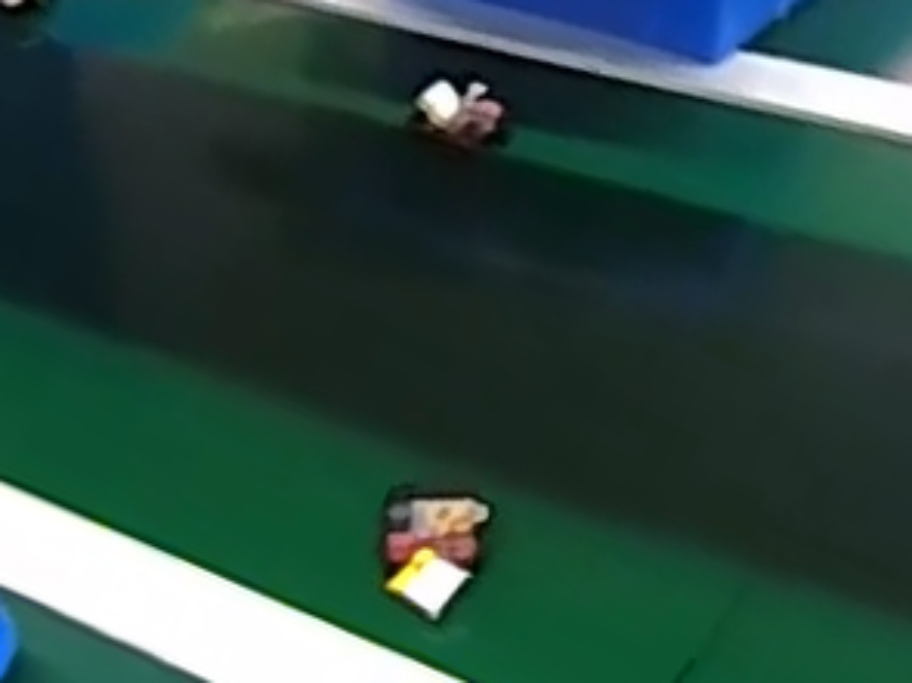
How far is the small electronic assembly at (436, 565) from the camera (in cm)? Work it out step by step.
Endpoints: (435, 495), (435, 623)
Actual size ~ 4.6 cm
Apparent size = 623 - 495 = 128 px
Focal length ~ 1780 px
Depth = focal length * actual size / apparent size = 1780 * 4.6 / 128 = 64.0 cm
